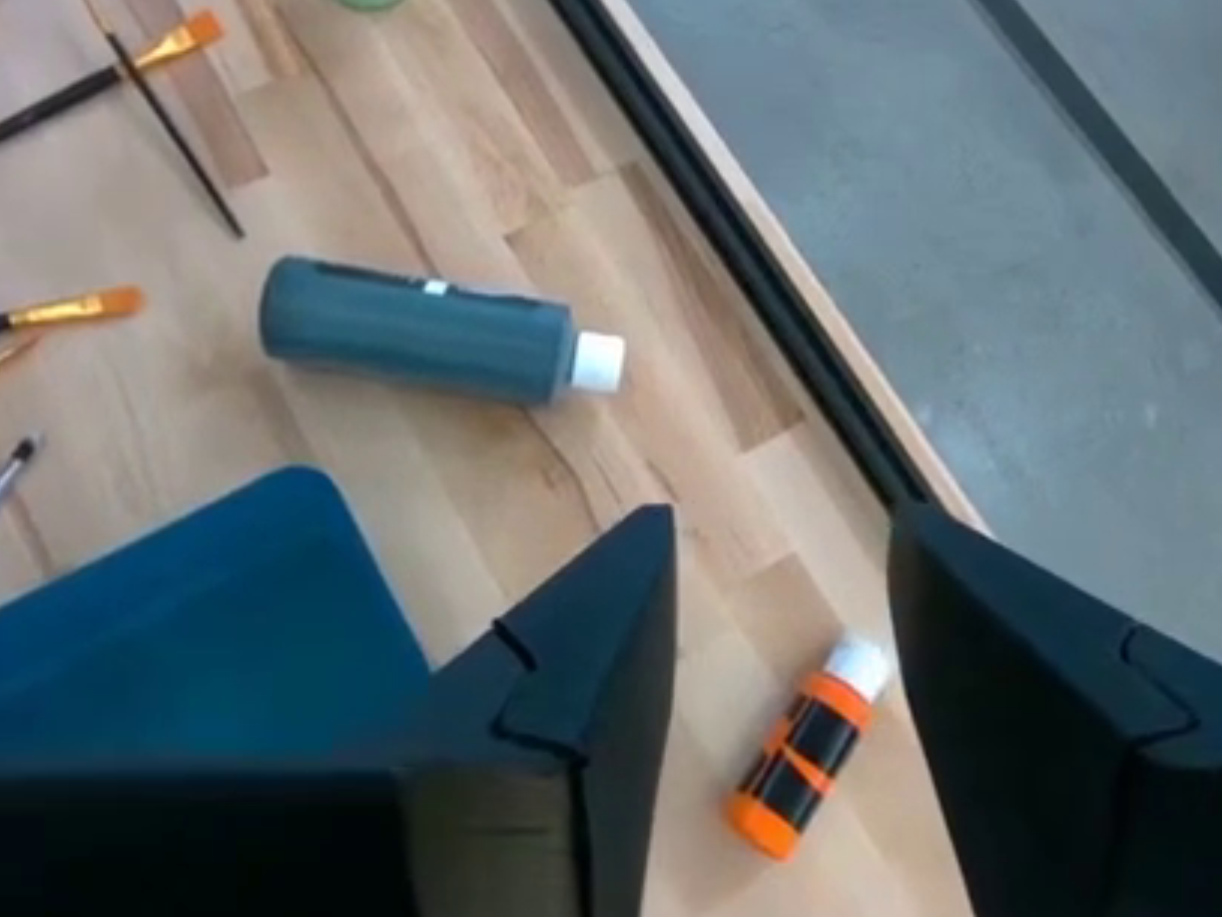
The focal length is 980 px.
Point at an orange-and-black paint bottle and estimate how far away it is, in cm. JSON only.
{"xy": [786, 786], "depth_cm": 41.2}
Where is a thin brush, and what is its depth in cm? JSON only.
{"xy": [100, 22], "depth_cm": 51.8}
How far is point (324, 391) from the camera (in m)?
0.470
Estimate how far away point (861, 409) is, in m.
0.508
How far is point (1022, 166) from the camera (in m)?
1.714
